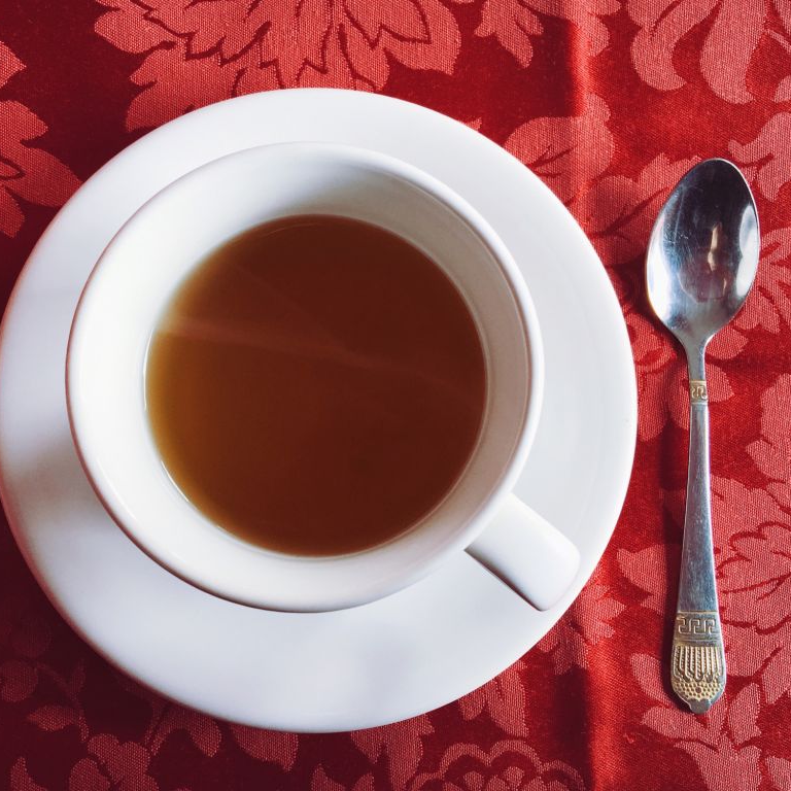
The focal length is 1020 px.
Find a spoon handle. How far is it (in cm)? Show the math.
Location: (698, 571)
Opposite edges: (698, 355), (698, 713)
Size in the image = 713 - 355 = 358 px
Real size ~ 9.2 cm
Distance from the camera = focal length * real size / size in the image = 1020 * 9.2 / 358 = 26.2 cm
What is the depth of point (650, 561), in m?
0.267
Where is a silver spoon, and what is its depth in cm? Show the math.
Location: (696, 311)
Opposite edges: (696, 712), (710, 160)
Size in the image = sqrt((710 - 696)**2 + (712 - 160)**2) = 552 px
Real size ~ 14.5 cm
Distance from the camera = focal length * real size / size in the image = 1020 * 14.5 / 552 = 26.8 cm
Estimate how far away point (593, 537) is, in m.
0.239
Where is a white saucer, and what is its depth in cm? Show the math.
Location: (343, 643)
Opposite edges: (69, 621), (591, 247)
Size in the image = sqrt((591 - 69)**2 + (621 - 247)**2) = 642 px
Real size ~ 15.1 cm
Distance from the camera = focal length * real size / size in the image = 1020 * 15.1 / 642 = 24.0 cm
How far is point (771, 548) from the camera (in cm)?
27.0
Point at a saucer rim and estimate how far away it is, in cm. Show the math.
Location: (607, 426)
Opposite edges: (328, 89), (343, 727)
Size in the image = sqrt((343 - 328)**2 + (727 - 89)**2) = 638 px
Real size ~ 14.9 cm
Distance from the camera = focal length * real size / size in the image = 1020 * 14.9 / 638 = 23.8 cm
